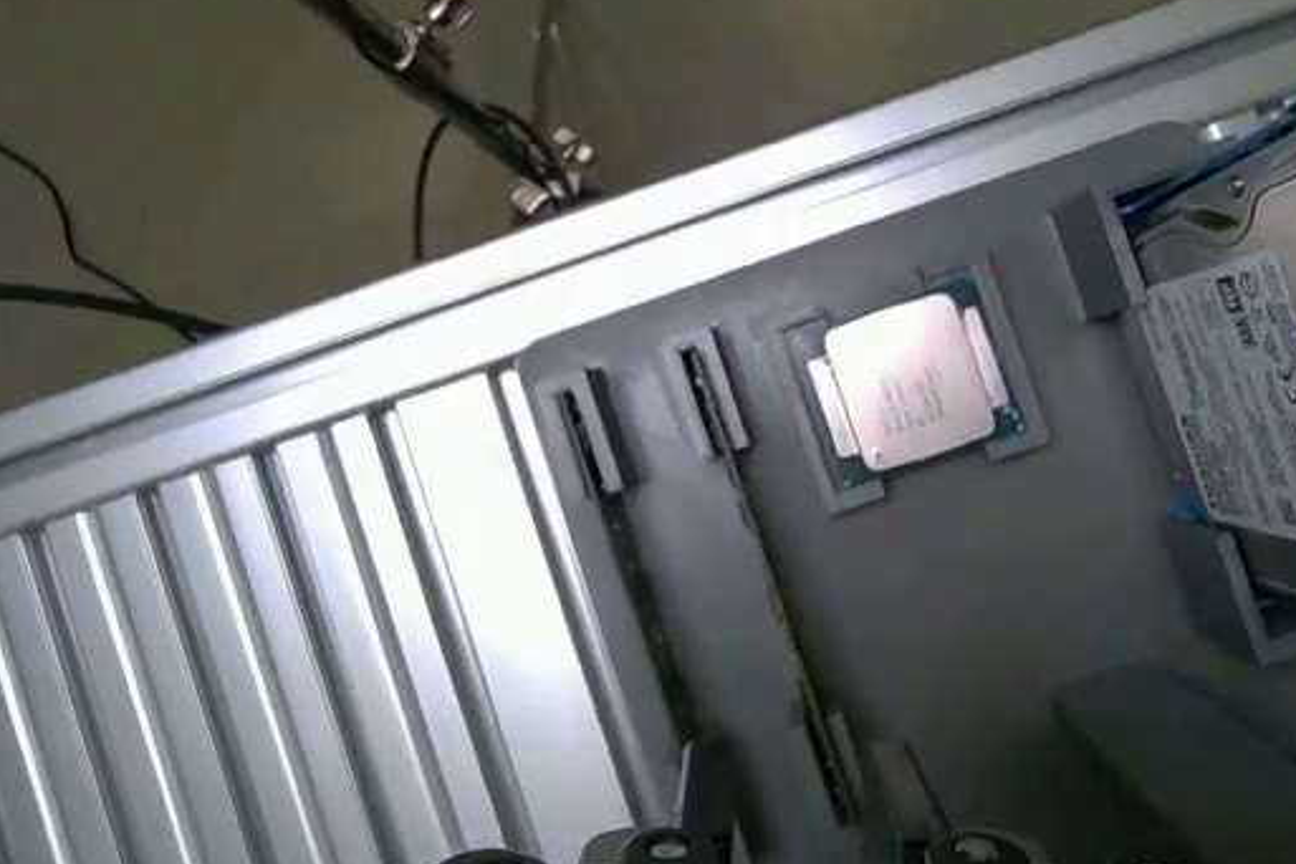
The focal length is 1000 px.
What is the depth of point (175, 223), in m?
1.219
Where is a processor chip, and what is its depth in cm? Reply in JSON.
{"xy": [910, 375], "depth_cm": 27.0}
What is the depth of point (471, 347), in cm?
30.5
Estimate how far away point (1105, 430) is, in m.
0.279
